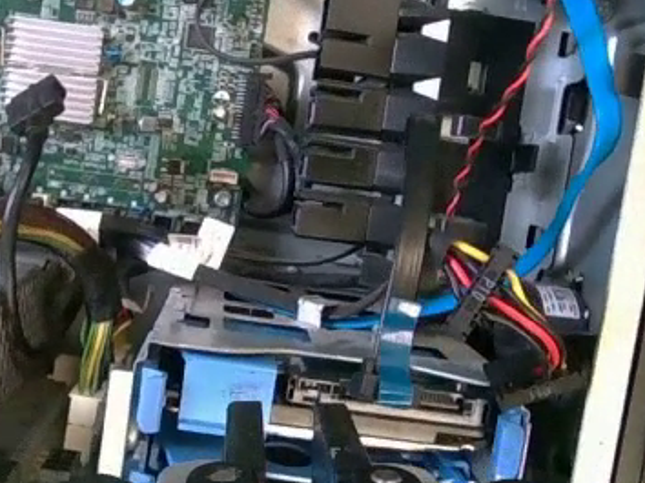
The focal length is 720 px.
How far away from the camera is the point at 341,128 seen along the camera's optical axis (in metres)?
0.267

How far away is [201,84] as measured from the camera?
0.332 m

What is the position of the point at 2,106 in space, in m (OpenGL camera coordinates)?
(-0.150, 0.063, -0.319)

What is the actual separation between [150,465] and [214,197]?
153mm

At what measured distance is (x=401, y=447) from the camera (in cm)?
22.1

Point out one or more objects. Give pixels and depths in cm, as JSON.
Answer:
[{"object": "blue-framed disk", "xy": [208, 392], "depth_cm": 20.6}]

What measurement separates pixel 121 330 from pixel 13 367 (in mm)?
47

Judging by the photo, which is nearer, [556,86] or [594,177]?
[594,177]

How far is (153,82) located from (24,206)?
101mm

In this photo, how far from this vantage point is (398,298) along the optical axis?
177 millimetres

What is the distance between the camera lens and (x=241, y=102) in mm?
334

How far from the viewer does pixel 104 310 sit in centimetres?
26.8

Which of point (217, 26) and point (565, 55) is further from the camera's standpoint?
point (217, 26)

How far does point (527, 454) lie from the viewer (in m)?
0.227

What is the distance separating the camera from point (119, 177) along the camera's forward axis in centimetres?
33.0

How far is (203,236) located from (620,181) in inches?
5.80

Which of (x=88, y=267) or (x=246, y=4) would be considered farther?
(x=246, y=4)

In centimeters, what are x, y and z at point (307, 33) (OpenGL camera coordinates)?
(-0.8, 10.1, -34.6)
